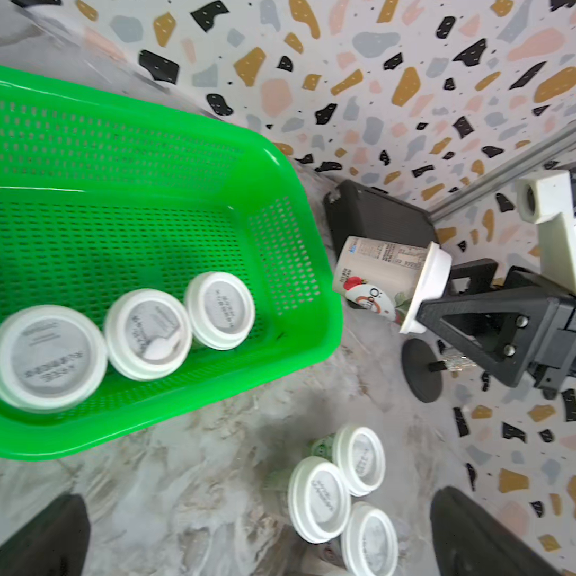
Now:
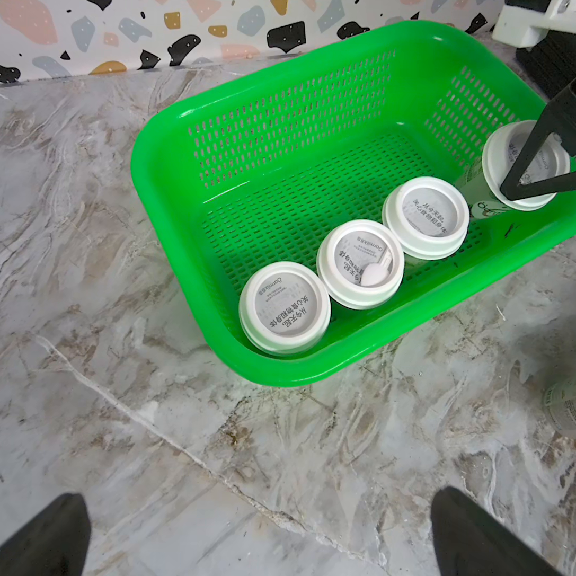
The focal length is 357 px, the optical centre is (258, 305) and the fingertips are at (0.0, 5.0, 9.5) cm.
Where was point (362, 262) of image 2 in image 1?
[152, 333]
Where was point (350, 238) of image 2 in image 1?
[148, 306]
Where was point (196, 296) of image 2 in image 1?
out of view
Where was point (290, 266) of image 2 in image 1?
[72, 316]
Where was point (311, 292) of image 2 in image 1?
[88, 350]
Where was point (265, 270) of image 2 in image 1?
[41, 310]
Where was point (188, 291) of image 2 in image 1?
out of view
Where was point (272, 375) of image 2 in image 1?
[1, 441]
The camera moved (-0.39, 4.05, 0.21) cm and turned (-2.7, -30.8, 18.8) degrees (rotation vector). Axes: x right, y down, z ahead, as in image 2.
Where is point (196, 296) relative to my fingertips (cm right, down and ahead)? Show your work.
In image 1: out of view, so can't triangulate
Depth: about 26.1 cm
Right of the camera = (x - centre x) * depth / focal length = (196 - 258) * 26.1 / 357 = -4.5 cm
Down from the camera = (y - centre y) * depth / focal length = (296 - 305) * 26.1 / 357 = -0.7 cm
From the fingertips = (right, down, depth) - fingertips = (-4.5, -0.7, 26.1) - (0.0, 5.0, 9.5) = (-4.5, -5.7, 16.6) cm
Would closing now pinch that exact spot? no
